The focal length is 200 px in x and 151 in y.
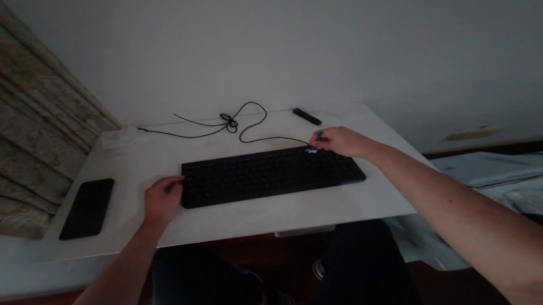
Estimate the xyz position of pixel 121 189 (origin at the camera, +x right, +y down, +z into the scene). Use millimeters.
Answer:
(-359, 118, 443)

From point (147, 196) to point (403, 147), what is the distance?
0.631 metres

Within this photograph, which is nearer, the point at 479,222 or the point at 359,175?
the point at 479,222

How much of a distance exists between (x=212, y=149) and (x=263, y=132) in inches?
6.53

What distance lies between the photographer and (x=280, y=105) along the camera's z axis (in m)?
0.650

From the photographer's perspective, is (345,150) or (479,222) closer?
(479,222)

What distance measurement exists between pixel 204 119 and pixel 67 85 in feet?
1.152

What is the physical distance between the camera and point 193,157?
513 millimetres

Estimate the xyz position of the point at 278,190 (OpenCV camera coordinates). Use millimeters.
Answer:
(12, 111, 468)

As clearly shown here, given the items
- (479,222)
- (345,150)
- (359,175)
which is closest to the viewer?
(479,222)

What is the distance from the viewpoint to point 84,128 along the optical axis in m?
0.481

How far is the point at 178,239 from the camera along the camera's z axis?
37.8cm

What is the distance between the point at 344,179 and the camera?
49.8 centimetres

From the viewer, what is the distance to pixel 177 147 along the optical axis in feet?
1.739

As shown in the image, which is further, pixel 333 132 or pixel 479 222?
pixel 333 132

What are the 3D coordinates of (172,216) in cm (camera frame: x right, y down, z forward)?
(-19.5, 16.7, 38.5)

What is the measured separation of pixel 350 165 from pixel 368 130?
0.185 meters

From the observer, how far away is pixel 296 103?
663 millimetres

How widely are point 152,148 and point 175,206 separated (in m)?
0.248

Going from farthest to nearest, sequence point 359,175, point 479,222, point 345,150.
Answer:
point 359,175, point 345,150, point 479,222

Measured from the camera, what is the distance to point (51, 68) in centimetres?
33.0

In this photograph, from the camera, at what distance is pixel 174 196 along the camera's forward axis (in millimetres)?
390

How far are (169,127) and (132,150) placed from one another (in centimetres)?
13.8
